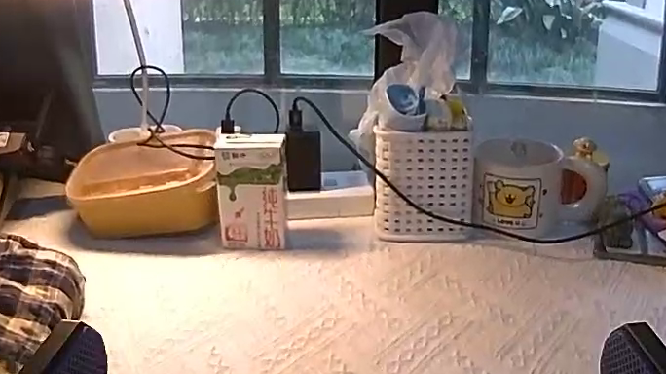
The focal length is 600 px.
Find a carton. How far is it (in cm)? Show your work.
Location: (248, 161)
Edge pixels: (249, 134), (253, 248)
Span in pixels = sqrt((253 - 249)**2 + (248 - 134)**2) = 114 px
Real span ~ 11.5 cm
Depth = focal length * real span / span in pixels = 600 * 11.5 / 114 = 60.5 cm
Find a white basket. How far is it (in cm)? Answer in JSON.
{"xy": [426, 165], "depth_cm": 57.8}
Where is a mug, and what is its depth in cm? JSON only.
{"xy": [518, 173], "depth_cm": 58.0}
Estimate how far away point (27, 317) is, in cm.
37.7
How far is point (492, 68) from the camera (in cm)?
224.5
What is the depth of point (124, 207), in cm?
57.1
